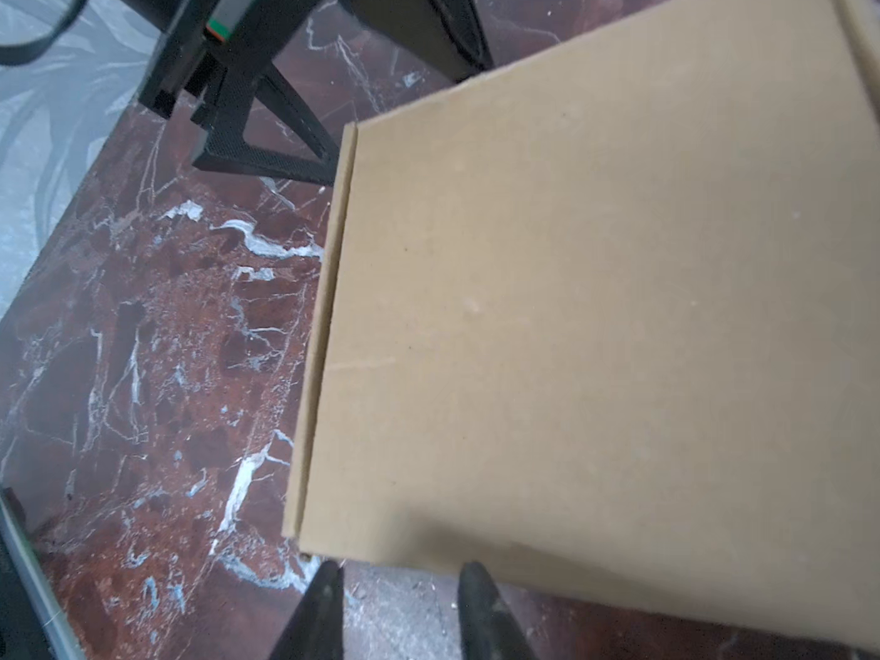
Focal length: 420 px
Quick one: gripper-relative move to the lid located at (622, 318), all three components? 5.7 cm right, 4.5 cm up, 3.3 cm forward
